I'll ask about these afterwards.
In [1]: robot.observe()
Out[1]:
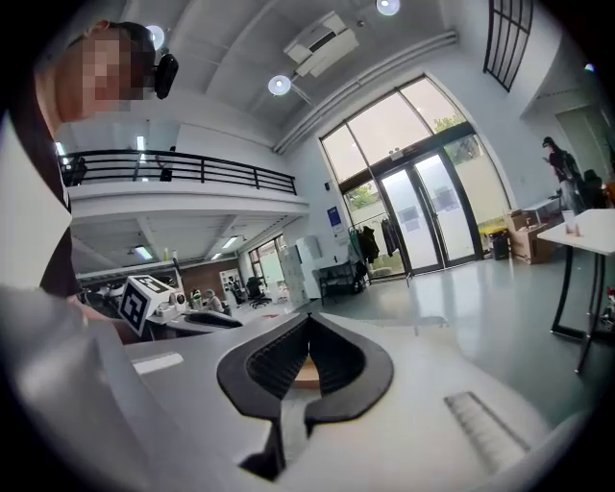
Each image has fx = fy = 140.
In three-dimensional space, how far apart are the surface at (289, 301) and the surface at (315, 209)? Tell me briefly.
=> Approximately 3.07 m.
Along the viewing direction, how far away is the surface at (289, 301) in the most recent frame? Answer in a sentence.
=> It's roughly 4.58 m from the lens.
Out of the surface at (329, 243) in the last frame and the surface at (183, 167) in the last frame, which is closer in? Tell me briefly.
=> the surface at (183, 167) in the last frame
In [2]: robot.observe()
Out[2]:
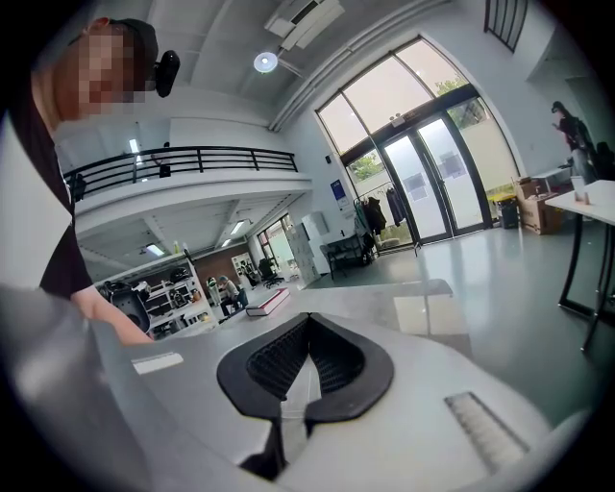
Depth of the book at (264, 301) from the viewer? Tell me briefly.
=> Looks like 0.79 m.
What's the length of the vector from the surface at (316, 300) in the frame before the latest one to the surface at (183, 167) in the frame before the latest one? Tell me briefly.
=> Straight line: 4.30 m.
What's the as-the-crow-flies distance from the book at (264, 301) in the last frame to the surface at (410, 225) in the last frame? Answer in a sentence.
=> They're about 3.09 m apart.
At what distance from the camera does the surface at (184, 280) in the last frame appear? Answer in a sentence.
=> It's 1.75 m away.
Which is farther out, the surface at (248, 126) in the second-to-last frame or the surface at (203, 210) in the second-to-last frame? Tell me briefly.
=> The surface at (248, 126) in the second-to-last frame, I'd say.
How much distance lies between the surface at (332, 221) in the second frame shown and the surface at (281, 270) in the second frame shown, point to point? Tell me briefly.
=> About 3.02 m, straight-line.
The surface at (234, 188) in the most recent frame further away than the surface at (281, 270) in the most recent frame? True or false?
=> false
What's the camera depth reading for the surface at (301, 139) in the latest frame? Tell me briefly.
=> About 3.67 m from the camera.
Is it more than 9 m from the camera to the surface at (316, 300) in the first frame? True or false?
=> false
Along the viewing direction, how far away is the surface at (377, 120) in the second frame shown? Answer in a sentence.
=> It's 2.52 m away.
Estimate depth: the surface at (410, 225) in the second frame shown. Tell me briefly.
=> Roughly 2.65 m from the viewpoint.
